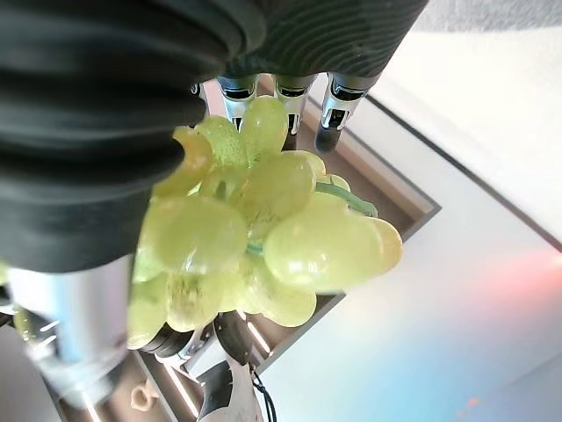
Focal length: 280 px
Does the spot at pixel (399, 317) sit beyond the 2 metres mark from the camera? Reply YES or NO.
NO.
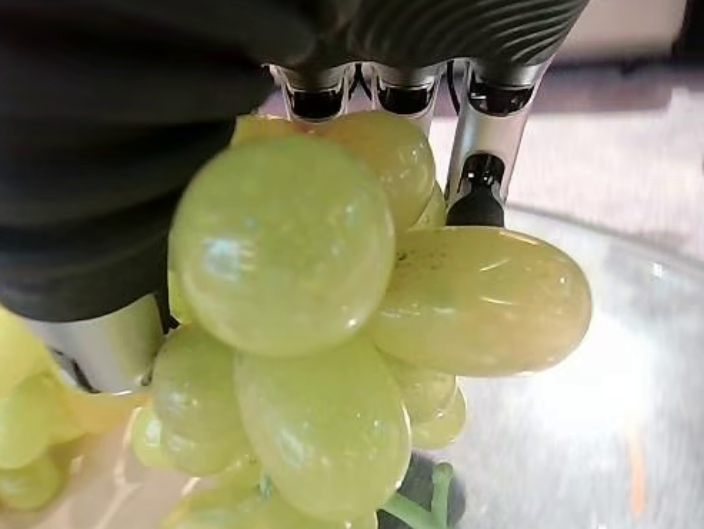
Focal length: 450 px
Does the spot at pixel (156, 409) sit beyond the 0.041 metres mark from the camera? Reply YES or NO.
YES.
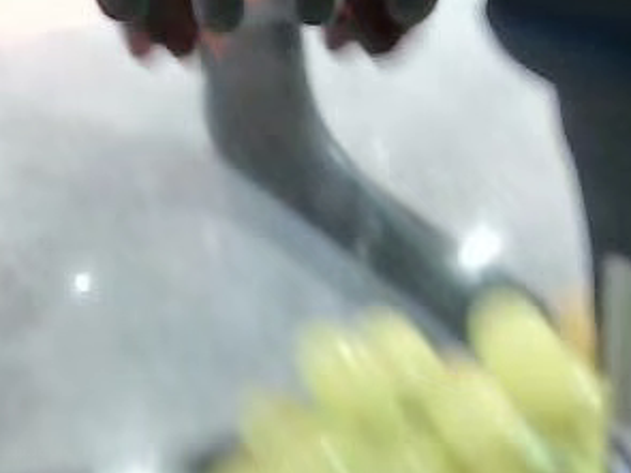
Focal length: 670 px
Does the spot at pixel (595, 24) sit beyond the 0.085 metres mark from the camera? Reply YES or NO.
NO.
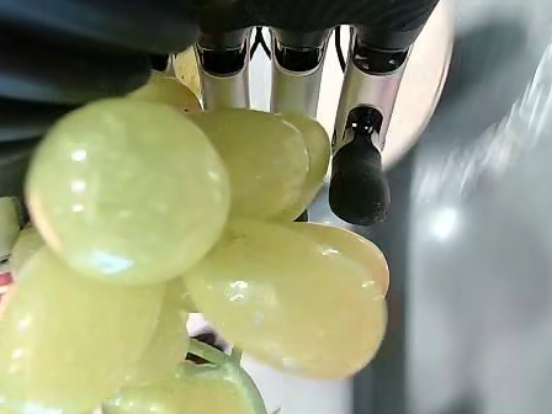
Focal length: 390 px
Does the spot at pixel (551, 173) sit beyond the 0.2 metres mark from the camera? Reply YES or NO.
YES.
